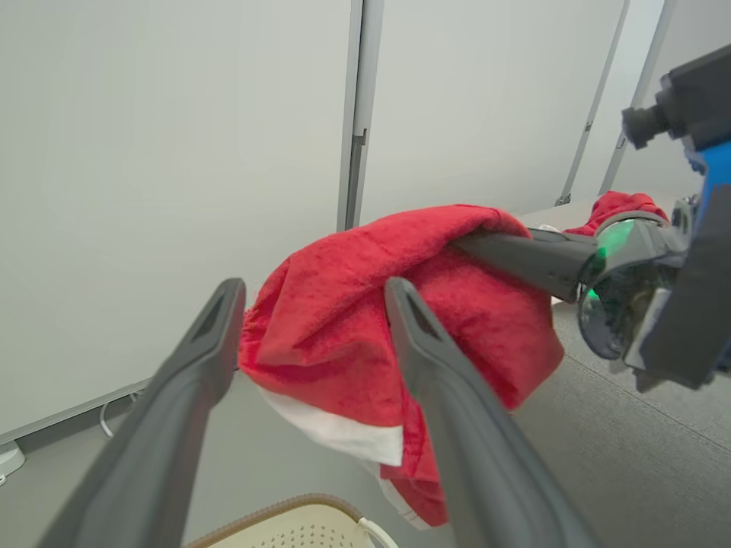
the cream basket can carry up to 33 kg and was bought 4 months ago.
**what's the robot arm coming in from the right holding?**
it's holding a piece of red fabric with some white on it.

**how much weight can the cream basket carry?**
it can carry up to 33 kg.

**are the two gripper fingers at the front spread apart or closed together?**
they're spread apart.

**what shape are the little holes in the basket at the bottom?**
they look like small round dots.

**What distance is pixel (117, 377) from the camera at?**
24.4 inches

